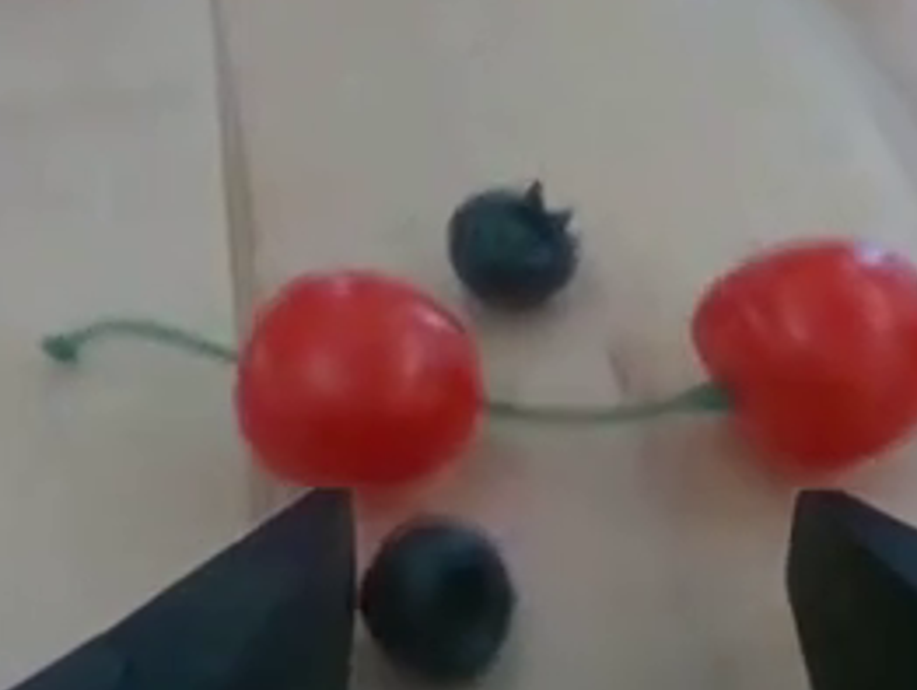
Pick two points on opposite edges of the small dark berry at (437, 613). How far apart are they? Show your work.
Actual span ≈ 1.6 cm
Edge pixels: (437, 520), (437, 681)
Span in pixels = 681 - 520 = 161 px
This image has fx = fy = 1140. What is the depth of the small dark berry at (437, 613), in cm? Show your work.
Distance = focal length × actual span / span in pixels = 1140 × 1.6 / 161 = 11.3 cm
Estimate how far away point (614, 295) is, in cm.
14.2
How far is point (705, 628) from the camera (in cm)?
11.5
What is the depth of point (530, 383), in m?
0.135
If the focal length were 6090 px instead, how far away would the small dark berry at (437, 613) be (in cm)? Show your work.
Distance = focal length × actual span / span in pixels = 6090 × 1.6 / 161 = 60.5 cm
